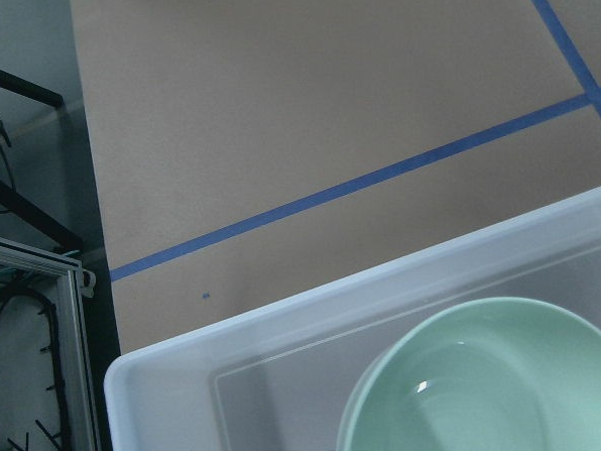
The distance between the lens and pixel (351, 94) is 37.8 cm.
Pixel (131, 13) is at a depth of 46.5 cm.
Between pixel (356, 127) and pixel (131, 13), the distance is 26.6 cm.
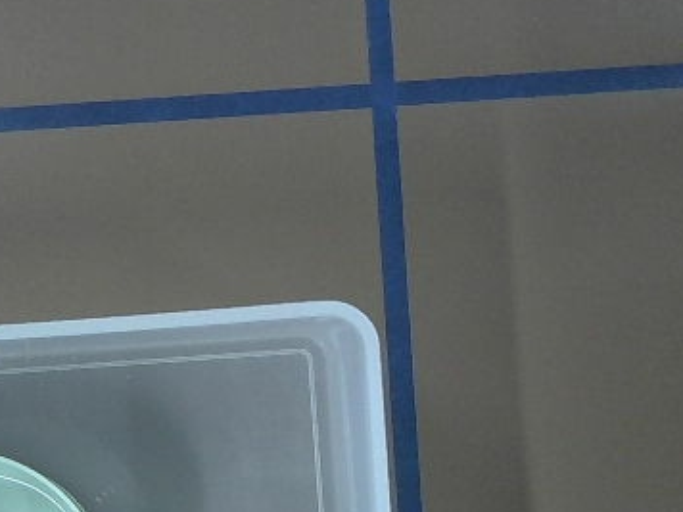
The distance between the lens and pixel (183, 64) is 36.6 cm.
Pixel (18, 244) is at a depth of 35.5 cm.
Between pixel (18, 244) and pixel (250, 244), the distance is 9.5 cm.
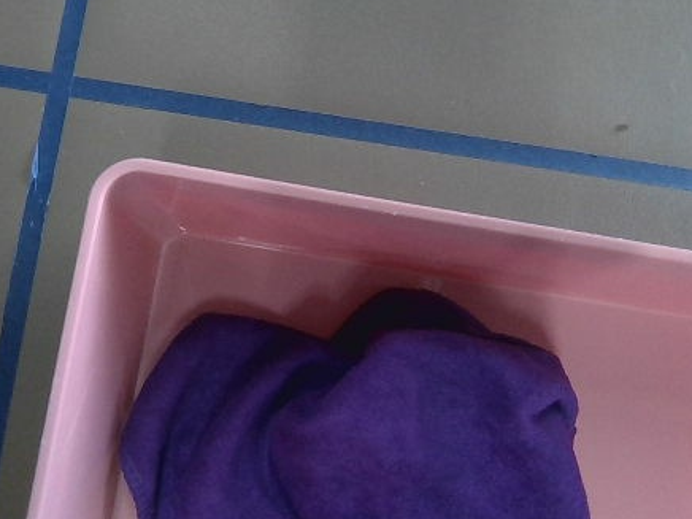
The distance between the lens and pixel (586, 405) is 34.0 cm.
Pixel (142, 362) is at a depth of 31.6 cm.
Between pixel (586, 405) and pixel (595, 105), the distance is 13.9 cm.
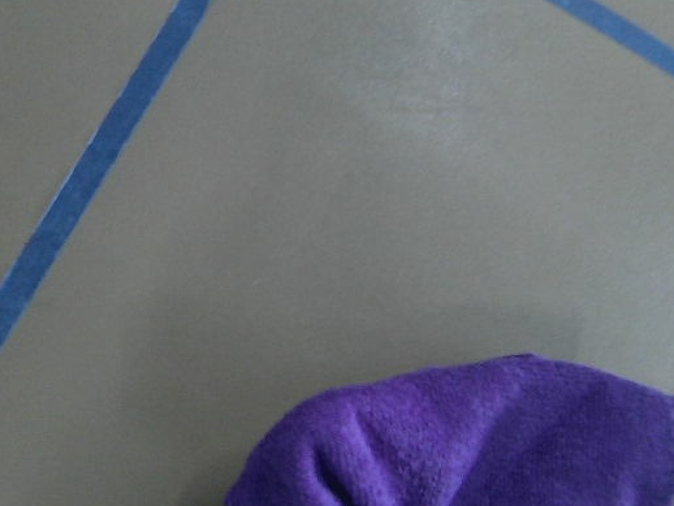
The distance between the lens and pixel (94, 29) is 19.5 cm.
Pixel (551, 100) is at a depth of 22.4 cm.
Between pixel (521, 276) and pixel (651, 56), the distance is 10.1 cm.
